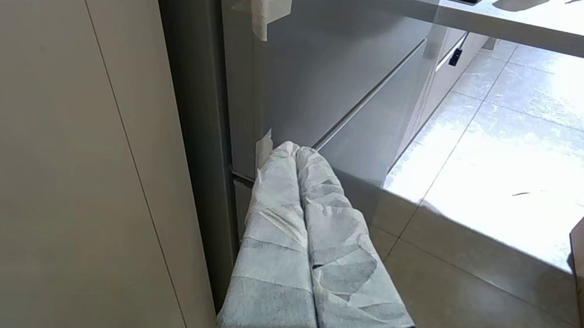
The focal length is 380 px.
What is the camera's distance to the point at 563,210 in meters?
1.431

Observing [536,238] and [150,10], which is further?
[536,238]

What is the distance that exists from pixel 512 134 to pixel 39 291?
190.4 centimetres

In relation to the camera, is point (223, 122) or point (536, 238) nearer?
point (223, 122)

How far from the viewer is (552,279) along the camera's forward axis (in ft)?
3.990

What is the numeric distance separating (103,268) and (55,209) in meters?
0.112

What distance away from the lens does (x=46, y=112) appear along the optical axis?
0.298 meters

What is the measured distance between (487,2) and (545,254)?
2.904ft

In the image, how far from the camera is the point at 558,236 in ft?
4.411

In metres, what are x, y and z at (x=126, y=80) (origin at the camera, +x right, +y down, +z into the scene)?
(-0.155, -0.078, 0.345)

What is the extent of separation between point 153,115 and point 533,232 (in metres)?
1.397

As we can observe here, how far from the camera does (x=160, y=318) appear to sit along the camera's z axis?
55.9 centimetres

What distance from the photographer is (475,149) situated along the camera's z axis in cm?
170.1

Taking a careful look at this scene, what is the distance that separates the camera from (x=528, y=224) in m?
1.378

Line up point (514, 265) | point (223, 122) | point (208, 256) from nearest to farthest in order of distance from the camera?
point (223, 122)
point (208, 256)
point (514, 265)

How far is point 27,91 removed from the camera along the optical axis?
10.96 inches

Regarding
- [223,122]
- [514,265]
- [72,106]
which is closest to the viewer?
[72,106]

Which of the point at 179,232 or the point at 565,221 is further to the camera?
the point at 565,221

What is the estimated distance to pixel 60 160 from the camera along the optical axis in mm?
326

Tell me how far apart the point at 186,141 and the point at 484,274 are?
1.118 metres

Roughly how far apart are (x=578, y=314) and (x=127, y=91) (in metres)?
1.353

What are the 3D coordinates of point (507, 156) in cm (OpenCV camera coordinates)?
(90.3, -3.0, 166.6)

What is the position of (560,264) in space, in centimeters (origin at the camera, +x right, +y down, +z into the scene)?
(85.6, 32.3, 126.2)
